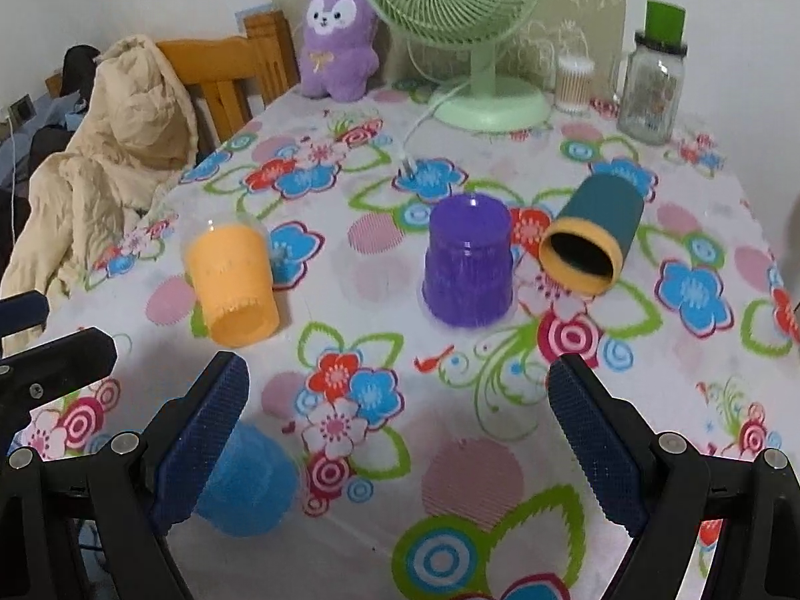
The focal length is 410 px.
Prompt: To widen the gap between the purple cup and the purple plush toy by nudging only the purple plush toy, which side of the purple plush toy do you touch, left or right, in the camera's view?
Response: right

Prompt: Treating the image as a 2D array with row 0 at the bottom, is the purple cup in a higher-numbered row than the purple plush toy?
Response: no

Prompt: If a cover slid in from the right edge of the image, would the purple cup be hidden after or before the purple plush toy?
Response: before

Prompt: Suppose the image is mirrored top-to-bottom; is the purple plush toy then positioned lower in it than the purple cup?
Response: yes

